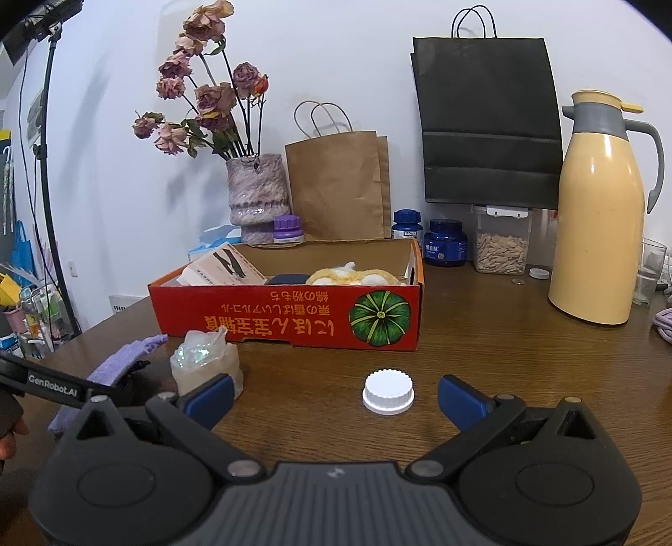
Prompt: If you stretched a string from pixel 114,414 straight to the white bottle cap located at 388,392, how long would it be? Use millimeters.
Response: 188 mm

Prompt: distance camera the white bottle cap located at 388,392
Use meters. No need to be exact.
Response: 0.22 m

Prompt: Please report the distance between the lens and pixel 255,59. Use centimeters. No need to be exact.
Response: 57 cm

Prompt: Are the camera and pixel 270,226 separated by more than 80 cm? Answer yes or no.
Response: no

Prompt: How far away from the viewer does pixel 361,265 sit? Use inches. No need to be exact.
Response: 20 in

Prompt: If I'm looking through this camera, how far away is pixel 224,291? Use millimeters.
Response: 313 mm

